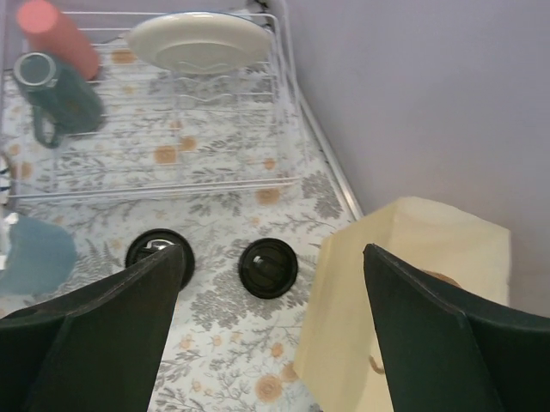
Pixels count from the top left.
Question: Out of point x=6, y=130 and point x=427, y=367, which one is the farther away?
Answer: Point x=6, y=130

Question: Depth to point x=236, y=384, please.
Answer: 50.1 cm

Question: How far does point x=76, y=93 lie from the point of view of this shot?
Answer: 46.9 cm

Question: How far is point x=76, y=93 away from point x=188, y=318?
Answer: 36.3 cm

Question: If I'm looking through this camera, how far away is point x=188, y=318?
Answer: 51.2 cm

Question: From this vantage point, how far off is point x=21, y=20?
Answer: 44.7 cm

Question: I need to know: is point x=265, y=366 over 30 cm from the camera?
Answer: Yep

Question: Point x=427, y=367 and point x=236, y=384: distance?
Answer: 47.8 cm

